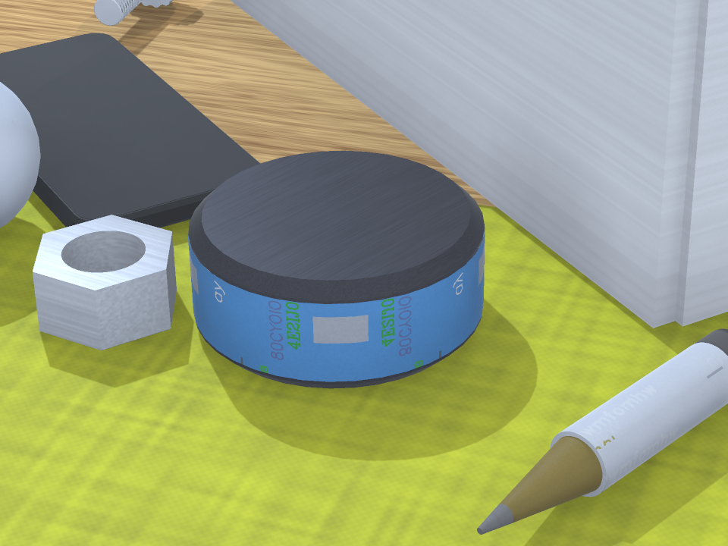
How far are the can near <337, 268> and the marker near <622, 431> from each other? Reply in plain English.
As the crow flies, the can near <337, 268> to the marker near <622, 431> is 3.6 inches.
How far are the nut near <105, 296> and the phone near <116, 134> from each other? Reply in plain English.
As the crow flies, the nut near <105, 296> to the phone near <116, 134> is 4.6 inches.
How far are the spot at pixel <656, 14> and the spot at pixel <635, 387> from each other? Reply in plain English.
As the crow flies, the spot at pixel <656, 14> to the spot at pixel <635, 387> is 3.9 inches.
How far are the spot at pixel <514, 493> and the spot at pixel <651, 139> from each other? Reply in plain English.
As the crow flies, the spot at pixel <514, 493> to the spot at pixel <651, 139> is 4.6 inches.
